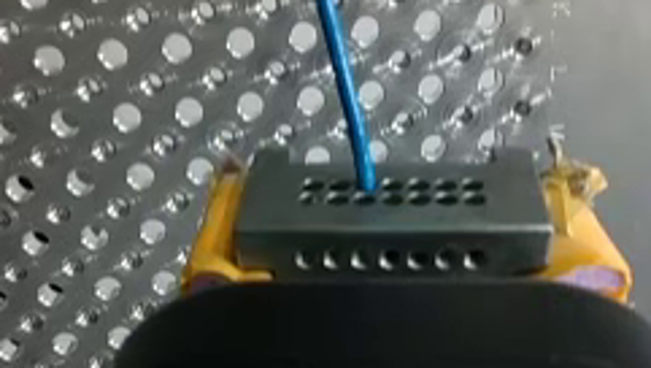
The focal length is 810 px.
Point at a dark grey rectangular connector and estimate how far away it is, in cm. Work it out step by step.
Location: (455, 220)
Endpoints: (238, 215), (546, 212)
Span in the image = √((546 - 238)² + (215 - 212)²) = 308 px
Physical span ≈ 4.7 cm
Distance from the camera = focal length × physical span / span in the image = 810 × 4.7 / 308 = 12.4 cm
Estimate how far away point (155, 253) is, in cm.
29.0
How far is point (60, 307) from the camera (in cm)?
29.7
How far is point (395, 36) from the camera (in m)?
0.263
